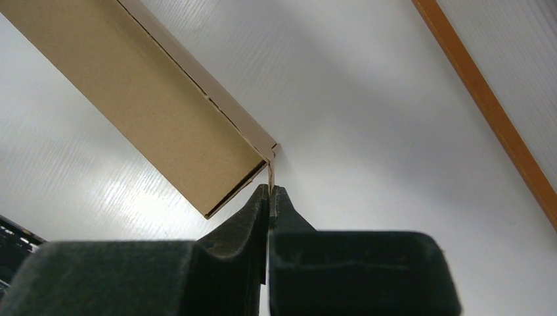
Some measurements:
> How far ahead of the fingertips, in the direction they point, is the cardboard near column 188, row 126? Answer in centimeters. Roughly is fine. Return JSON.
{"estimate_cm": 5}
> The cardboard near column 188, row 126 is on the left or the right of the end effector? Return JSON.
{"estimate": "left"}
